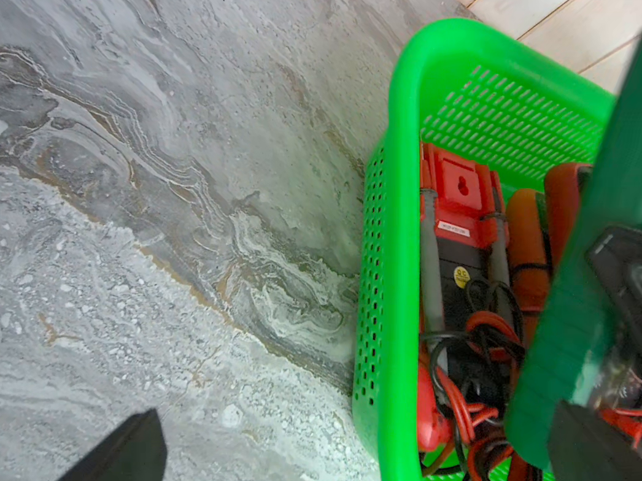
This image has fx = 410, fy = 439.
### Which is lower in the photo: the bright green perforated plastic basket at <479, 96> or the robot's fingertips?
In the photo, the robot's fingertips appear lower than the bright green perforated plastic basket at <479, 96>.

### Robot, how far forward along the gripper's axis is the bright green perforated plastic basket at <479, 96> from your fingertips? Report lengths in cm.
It's 20.5cm.

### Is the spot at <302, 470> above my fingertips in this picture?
Nope.

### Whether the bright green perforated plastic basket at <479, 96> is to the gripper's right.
yep

